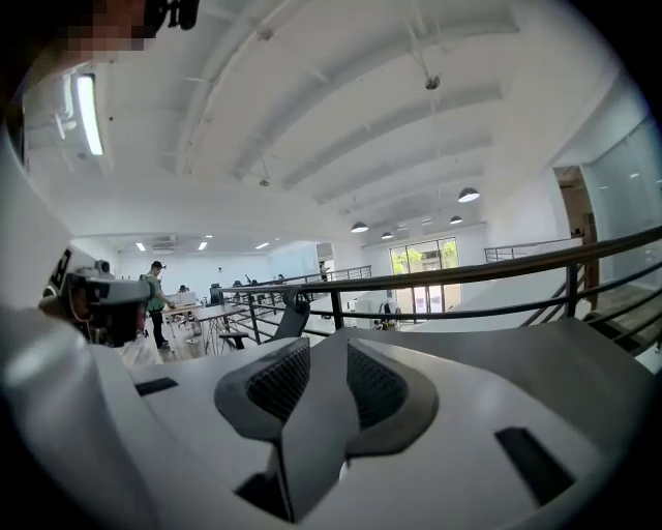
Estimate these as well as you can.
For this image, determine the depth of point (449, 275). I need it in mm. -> 654 millimetres
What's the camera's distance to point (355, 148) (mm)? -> 3125 millimetres
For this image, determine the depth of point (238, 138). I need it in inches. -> 90.2 inches
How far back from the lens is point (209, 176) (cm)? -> 295.9 centimetres
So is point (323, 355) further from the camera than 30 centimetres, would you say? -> yes
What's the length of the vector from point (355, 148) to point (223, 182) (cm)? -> 341.3 centimetres
